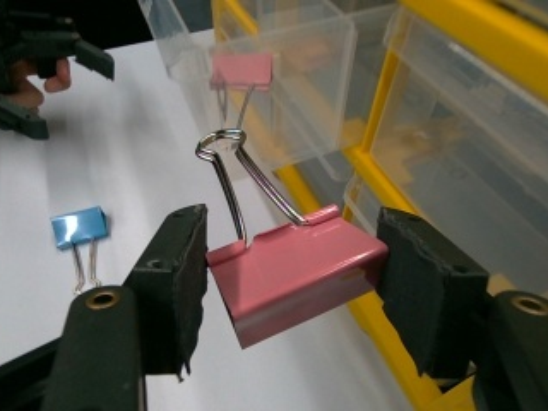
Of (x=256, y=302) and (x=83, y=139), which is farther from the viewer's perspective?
(x=83, y=139)

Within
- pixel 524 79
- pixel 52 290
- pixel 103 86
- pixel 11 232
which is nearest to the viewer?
pixel 524 79

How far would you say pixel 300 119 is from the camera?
0.188 meters

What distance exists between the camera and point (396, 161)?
19.4cm

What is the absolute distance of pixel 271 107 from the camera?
17.5cm

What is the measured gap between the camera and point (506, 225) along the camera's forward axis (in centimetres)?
14.7

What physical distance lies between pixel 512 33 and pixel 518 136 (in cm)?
3.2

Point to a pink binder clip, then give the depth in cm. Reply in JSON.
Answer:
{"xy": [295, 273], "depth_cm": 7.6}

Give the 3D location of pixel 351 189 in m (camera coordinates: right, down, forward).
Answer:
(0.047, -0.010, 0.230)

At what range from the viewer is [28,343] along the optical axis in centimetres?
26.2

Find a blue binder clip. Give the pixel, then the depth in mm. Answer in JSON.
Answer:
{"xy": [81, 228], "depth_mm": 310}

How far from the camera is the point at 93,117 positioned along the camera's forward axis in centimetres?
42.7

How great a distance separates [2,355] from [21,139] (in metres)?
0.250

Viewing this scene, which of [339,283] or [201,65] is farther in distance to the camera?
[201,65]

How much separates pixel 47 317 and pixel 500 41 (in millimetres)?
320

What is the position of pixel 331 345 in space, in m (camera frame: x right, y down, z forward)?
(0.040, 0.099, 0.265)

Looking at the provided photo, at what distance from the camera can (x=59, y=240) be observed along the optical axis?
306 mm

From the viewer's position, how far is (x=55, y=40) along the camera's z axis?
0.326m

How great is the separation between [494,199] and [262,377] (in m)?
0.182
